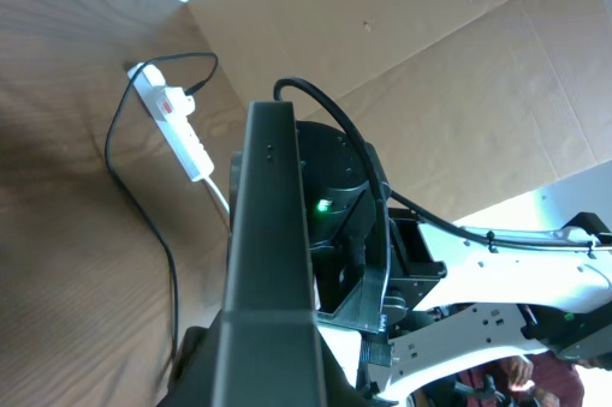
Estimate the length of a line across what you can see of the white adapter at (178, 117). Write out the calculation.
Actual span ≈ 19.6 cm
Endpoints: (146, 65), (211, 170)
Span in pixels = √((211 - 146)² + (170 - 65)²) = 123 px
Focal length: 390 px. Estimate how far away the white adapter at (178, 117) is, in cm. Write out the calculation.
Depth = focal length · actual span / span in pixels = 390 · 19.6 / 123 = 62.1 cm
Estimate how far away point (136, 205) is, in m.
0.496
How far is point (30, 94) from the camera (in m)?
0.425
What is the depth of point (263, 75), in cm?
99.2
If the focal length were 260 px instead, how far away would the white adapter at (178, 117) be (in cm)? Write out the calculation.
Depth = focal length · actual span / span in pixels = 260 · 19.6 / 123 = 41.4 cm
